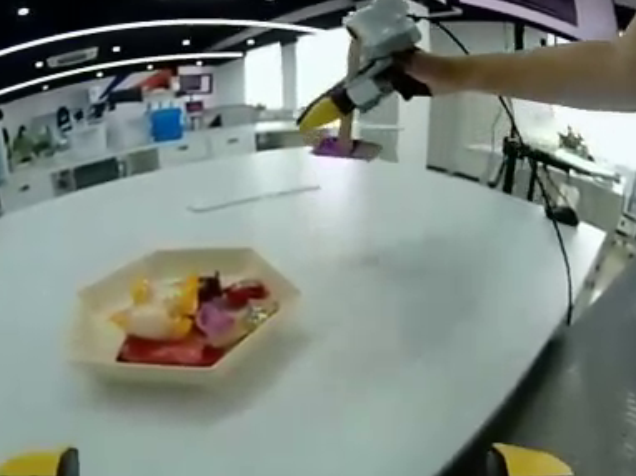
How far does the camera sit from the spot at x=305, y=380, in inches? Tell me briefly.

About 9.4 inches from the camera.

camera to the spot at x=325, y=352 distance pls
I need it in inches. Tell me briefly.

That's 10.7 inches.

Please tell me the depth of the spot at x=157, y=205 as seen from the camera. I need it in inches. Tell me briefly.

That's 26.8 inches.

Need to know if the spot at x=37, y=371 is further from the camera than the spot at x=90, y=85.

No.

The spot at x=135, y=273 — depth, in inches? Tell me briefly.

It's 13.4 inches away.

Can you tell how far the spot at x=140, y=227 is from the camera, in inches? Tell me briefly.

I'd estimate 22.0 inches.

Let me check the distance from the spot at x=140, y=227 to the spot at x=305, y=380. I need it in inches. Tell me briefly.

roughly 17.9 inches

